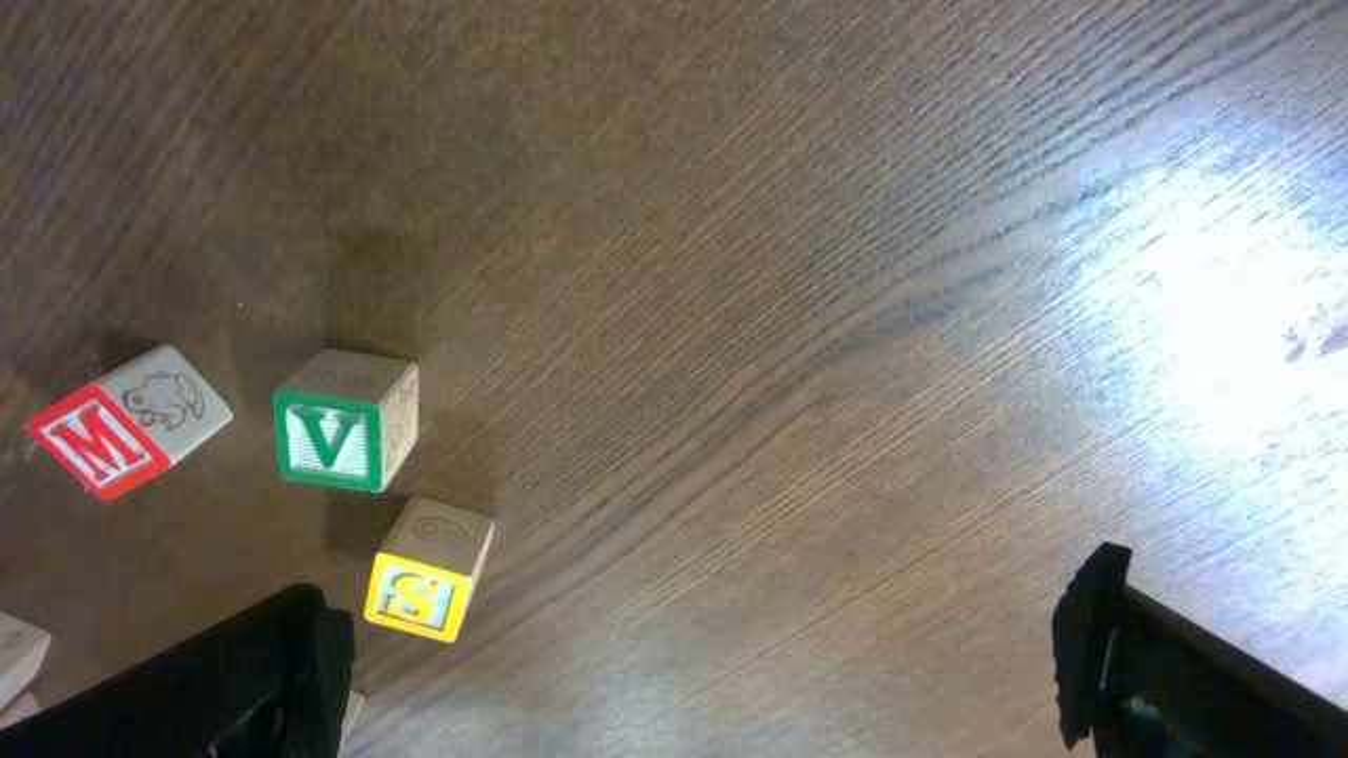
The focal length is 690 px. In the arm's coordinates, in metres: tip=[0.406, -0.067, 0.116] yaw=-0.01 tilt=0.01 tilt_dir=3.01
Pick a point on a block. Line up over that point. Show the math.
Block: pixel (119, 432)
Where the gripper would land: (675, 324)
Offset right in the picture: about -0.158 m
Offset up in the picture: about -0.023 m
Picture right, in the arm's axes = (cos(yaw), sin(yaw)) = (cos(-0.01), sin(-0.01)) = (1.000, -0.010)
Picture up, in the arm's axes = (-sin(yaw), cos(yaw)) = (0.010, 1.000)
Move = offset right * picture right + offset up * picture up = -0.158 * (1.000, -0.010) + (-0.023) * (0.010, 1.000) = (-0.158, -0.021) m
Goal = tip + move = (0.406, -0.067) + (-0.158, -0.021) = (0.248, -0.088) m
Length of the move = sqrt((-0.158)^2 + (-0.021)^2) = 0.159 m
Lined up before the move (within 0.02 m)? 0.159 >= 0.02, so no
